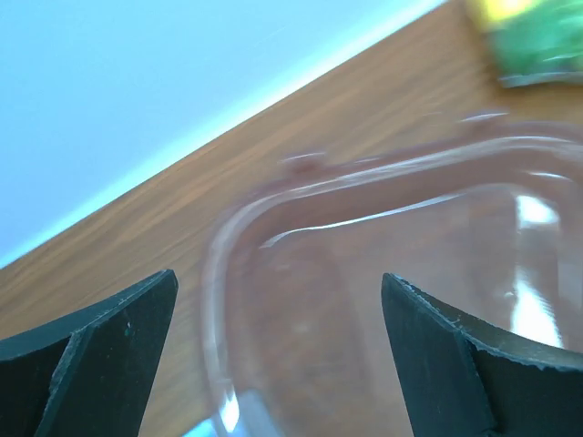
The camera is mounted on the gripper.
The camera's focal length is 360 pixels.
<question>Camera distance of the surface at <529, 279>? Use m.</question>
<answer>0.398 m</answer>
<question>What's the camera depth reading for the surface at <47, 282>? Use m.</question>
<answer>0.445 m</answer>
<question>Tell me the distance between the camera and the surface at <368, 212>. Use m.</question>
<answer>0.440 m</answer>
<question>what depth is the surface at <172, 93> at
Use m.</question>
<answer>0.403 m</answer>
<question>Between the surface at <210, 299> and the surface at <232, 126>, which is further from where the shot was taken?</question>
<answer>the surface at <232, 126></answer>
